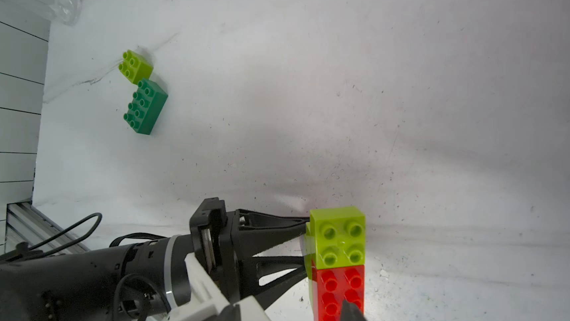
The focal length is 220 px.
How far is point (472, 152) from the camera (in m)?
0.20
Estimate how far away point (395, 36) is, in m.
0.21
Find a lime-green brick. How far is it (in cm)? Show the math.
Location: (135, 65)
Opposite edges: (125, 76), (143, 58)
Size in the image = √((143 - 125)² + (76 - 58)²) = 25 px
Actual size ≈ 3.5 cm
Depth = focal length × actual size / size in the image = 220 × 3.5 / 25 = 30.8 cm
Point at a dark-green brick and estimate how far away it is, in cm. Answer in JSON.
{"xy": [145, 105], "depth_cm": 29.9}
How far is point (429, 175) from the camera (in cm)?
20.8
